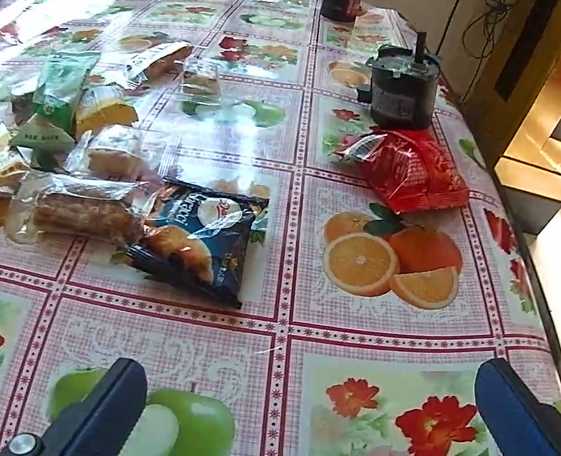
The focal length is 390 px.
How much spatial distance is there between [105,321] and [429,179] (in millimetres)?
206

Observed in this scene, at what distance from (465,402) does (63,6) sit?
0.639 meters

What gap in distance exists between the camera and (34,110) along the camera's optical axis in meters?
0.245

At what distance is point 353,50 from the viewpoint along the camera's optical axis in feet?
1.468

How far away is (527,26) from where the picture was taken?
3.371 ft

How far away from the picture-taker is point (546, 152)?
1.150m

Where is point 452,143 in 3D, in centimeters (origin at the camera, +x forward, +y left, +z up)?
(31.6, -15.1, 7.7)

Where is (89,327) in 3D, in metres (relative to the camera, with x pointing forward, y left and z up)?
(0.172, 0.095, -0.047)

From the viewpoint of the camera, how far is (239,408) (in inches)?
6.19

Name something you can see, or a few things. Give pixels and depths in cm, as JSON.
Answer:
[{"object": "dark blue croissant packet", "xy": [202, 240], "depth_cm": 19.4}]

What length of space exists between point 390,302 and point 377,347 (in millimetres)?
30

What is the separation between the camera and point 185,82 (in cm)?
30.8

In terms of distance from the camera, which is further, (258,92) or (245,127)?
(258,92)

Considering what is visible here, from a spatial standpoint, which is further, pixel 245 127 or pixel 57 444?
pixel 245 127

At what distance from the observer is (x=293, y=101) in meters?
0.333

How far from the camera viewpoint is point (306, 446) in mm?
149

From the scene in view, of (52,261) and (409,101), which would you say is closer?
(52,261)

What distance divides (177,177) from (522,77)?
1.303 meters
